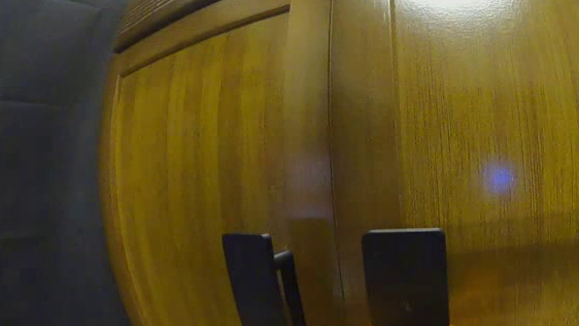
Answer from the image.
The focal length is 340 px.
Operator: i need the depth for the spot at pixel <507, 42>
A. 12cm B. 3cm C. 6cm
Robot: A
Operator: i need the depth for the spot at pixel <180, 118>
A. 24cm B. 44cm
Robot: A
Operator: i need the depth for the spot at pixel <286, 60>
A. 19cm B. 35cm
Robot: A
